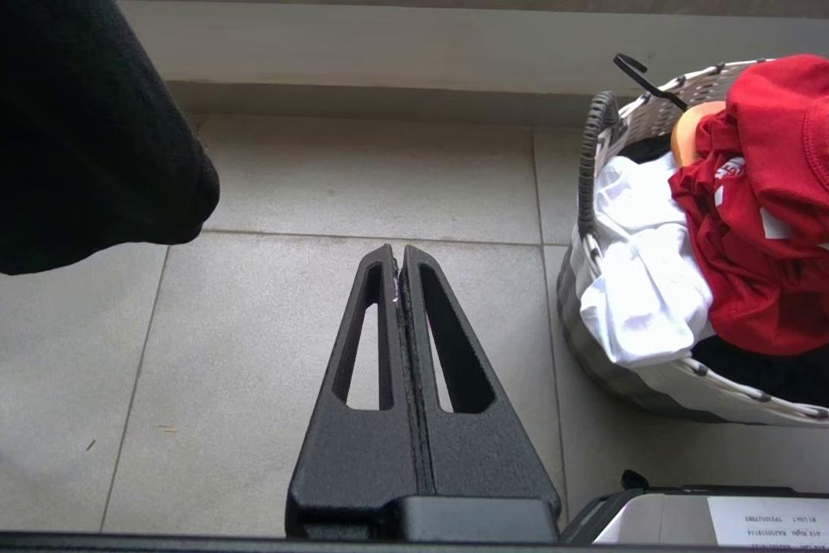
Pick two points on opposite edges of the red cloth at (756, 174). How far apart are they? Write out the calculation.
Physical size: about 23.6 cm
Endpoints: (756, 64), (756, 351)
Size in the image = 351 - 64 = 287 px
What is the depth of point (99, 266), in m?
0.785
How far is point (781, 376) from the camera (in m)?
0.409
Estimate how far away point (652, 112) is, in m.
0.495
